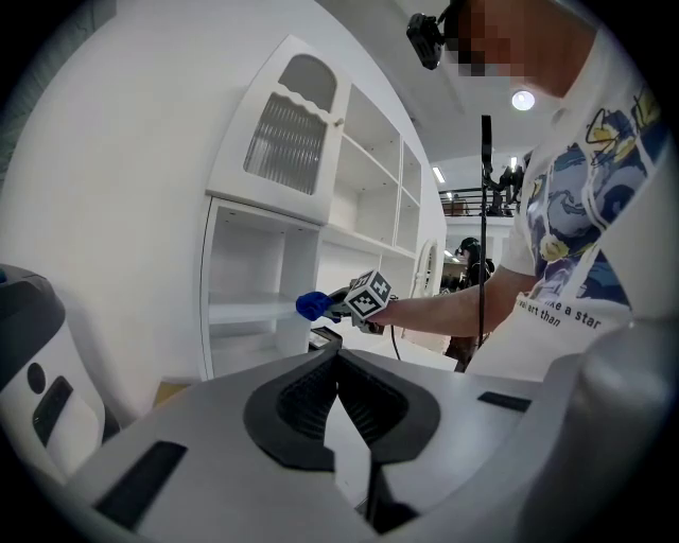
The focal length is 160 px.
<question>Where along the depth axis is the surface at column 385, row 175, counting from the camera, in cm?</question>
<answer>Looks like 60.4 centimeters.</answer>
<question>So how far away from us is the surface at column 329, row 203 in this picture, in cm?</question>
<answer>About 42.1 centimeters from the camera.</answer>
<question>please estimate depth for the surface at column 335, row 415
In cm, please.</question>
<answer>34.9 centimeters, roughly.</answer>
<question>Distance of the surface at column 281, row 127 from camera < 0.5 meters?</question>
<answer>Yes.</answer>
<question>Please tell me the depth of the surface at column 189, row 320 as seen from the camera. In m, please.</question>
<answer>Roughly 0.251 meters from the viewpoint.</answer>
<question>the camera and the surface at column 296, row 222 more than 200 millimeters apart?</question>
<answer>Yes.</answer>
